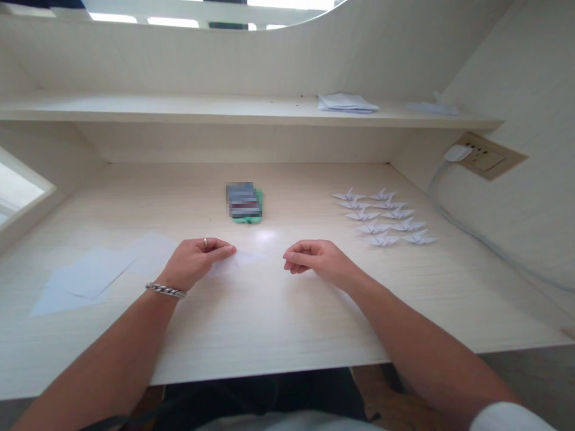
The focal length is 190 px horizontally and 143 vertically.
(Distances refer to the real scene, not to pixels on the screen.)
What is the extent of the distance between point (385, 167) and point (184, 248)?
0.737m

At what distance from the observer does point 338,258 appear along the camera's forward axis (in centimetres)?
27.4

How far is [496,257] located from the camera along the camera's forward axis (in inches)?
17.26

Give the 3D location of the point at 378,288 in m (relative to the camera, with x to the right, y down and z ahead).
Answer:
(0.119, 0.130, 0.262)

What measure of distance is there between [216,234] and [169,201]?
0.670 ft

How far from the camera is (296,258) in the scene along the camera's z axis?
286 mm

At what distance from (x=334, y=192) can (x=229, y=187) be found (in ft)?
0.962

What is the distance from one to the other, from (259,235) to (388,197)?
1.259 ft

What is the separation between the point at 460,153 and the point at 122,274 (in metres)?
0.793

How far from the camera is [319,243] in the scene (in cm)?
29.7

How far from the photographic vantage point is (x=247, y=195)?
0.459 meters

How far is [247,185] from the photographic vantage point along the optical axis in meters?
0.499

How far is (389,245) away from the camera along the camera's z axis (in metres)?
0.420

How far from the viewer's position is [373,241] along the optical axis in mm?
424

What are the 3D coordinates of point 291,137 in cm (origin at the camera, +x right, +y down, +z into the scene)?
(0.8, -33.3, 61.3)

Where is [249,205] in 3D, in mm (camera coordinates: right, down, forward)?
(-91, -33, 434)

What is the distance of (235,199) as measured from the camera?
0.442 meters
